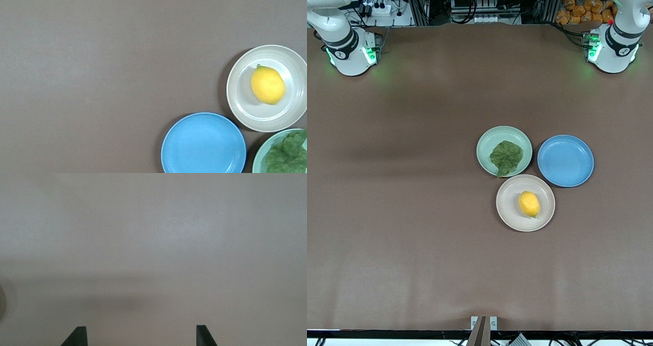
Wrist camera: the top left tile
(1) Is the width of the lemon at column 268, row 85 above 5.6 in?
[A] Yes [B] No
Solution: B
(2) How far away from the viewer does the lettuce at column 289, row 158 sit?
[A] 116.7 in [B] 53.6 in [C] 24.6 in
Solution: C
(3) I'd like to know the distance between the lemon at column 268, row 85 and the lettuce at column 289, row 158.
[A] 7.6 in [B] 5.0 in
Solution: A
